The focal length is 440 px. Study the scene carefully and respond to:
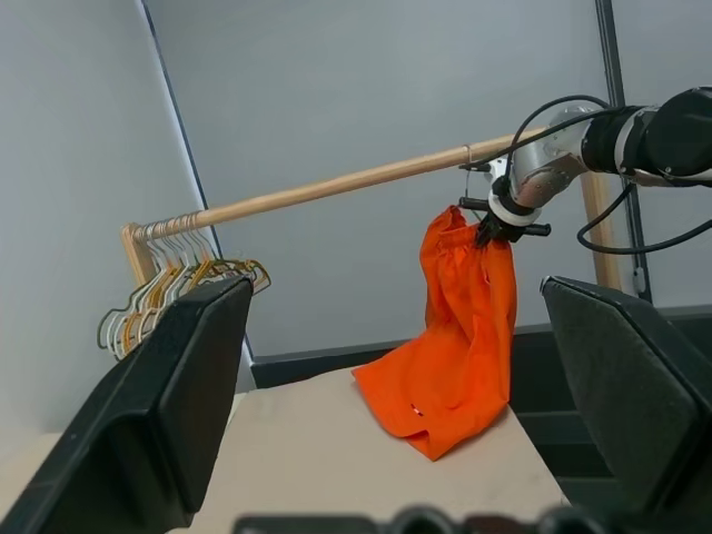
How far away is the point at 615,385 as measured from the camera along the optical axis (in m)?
0.077

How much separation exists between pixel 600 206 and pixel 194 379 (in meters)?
0.651

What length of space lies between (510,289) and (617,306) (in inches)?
19.28

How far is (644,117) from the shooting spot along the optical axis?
0.347 m

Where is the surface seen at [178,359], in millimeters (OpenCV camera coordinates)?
(-27, 14, 67)

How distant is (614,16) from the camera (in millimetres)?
1039

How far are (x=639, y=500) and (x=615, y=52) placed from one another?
1287 millimetres

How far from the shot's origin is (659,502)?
6.7 centimetres

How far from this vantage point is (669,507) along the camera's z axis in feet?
0.215

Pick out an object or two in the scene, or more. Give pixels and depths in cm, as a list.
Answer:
- shorts [455,346]: 64.7 cm

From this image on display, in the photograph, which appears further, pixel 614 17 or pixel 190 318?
pixel 614 17

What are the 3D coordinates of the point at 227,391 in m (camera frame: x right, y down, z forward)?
(-0.025, 0.024, 0.086)

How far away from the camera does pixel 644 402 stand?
2.74 inches

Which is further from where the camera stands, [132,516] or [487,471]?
[487,471]

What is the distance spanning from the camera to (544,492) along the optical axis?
384 millimetres

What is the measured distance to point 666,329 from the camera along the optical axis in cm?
7.2

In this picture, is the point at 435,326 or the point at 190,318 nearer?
the point at 190,318
